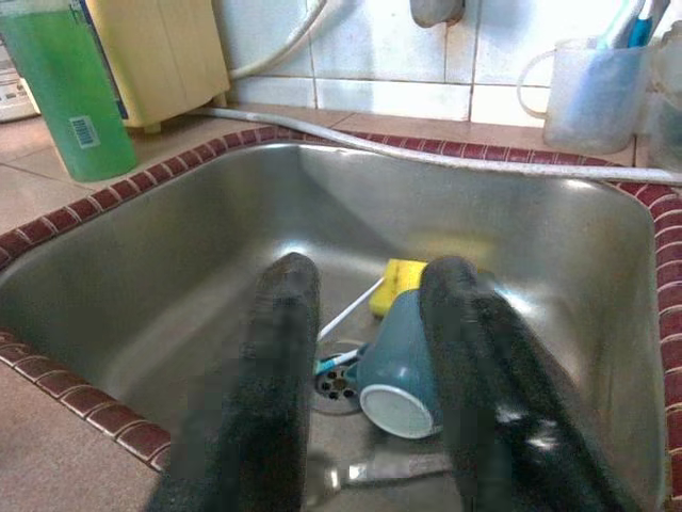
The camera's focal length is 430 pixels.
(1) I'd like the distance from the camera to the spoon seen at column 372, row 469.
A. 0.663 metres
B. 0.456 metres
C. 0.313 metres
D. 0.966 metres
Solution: C
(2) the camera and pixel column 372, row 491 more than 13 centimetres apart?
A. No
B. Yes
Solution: B
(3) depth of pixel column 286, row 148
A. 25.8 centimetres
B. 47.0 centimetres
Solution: B
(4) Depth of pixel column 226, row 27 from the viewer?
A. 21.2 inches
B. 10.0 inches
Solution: A
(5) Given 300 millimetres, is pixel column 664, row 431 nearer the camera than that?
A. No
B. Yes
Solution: B
